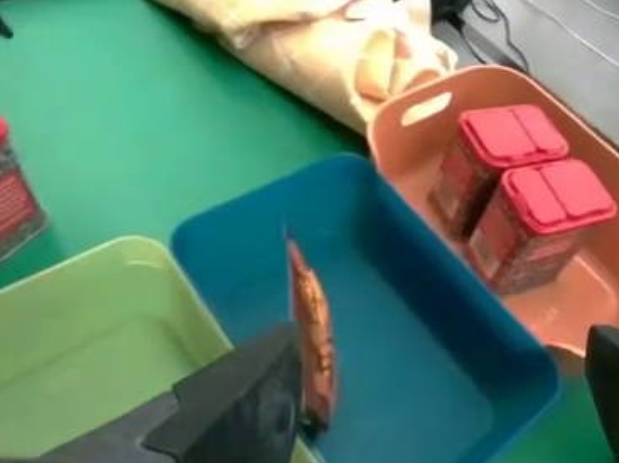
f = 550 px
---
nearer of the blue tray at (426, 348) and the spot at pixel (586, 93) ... the blue tray at (426, 348)
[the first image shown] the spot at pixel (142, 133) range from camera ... 419 millimeters
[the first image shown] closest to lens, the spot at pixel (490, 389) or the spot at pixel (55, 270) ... the spot at pixel (55, 270)
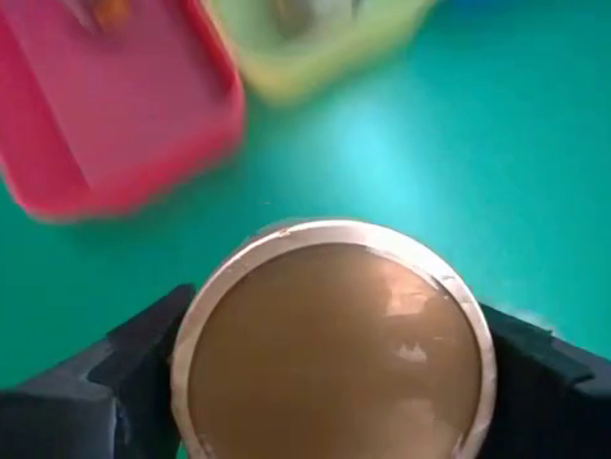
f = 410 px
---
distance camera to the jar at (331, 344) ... 76 millimeters
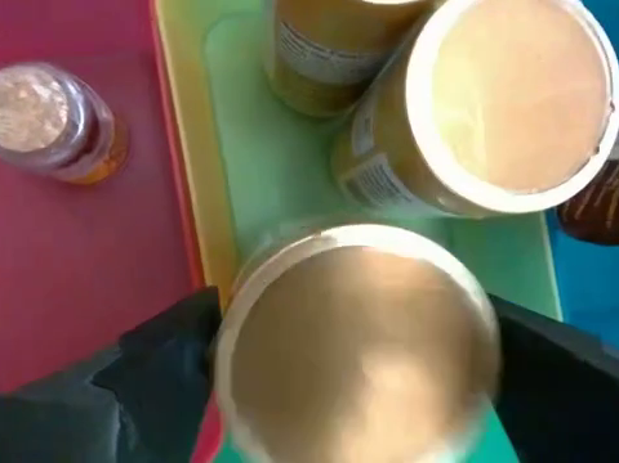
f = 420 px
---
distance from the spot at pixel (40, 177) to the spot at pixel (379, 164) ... 167 millimeters
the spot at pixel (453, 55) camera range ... 100 millimeters
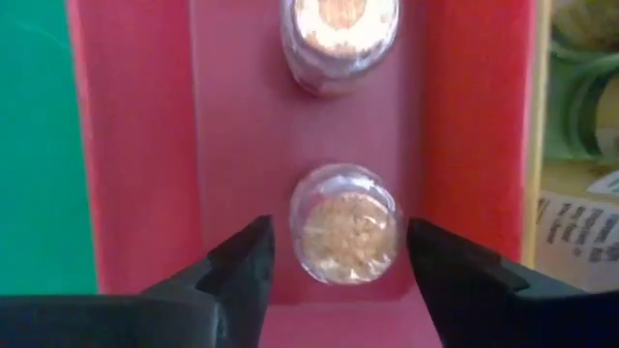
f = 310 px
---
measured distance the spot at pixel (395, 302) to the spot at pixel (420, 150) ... 76 millimeters
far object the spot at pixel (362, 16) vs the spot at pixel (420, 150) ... the spot at pixel (420, 150)
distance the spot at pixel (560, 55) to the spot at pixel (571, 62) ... 5 millimeters
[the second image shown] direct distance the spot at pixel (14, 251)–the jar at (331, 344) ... 267 millimeters
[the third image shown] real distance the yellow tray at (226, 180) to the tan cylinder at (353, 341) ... 141 millimeters
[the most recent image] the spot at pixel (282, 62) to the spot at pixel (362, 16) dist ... 65 millimeters
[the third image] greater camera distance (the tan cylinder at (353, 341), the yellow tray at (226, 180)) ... the yellow tray
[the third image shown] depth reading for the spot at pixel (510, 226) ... 183 millimeters
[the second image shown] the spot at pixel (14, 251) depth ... 258 millimeters
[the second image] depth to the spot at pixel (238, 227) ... 252 millimeters
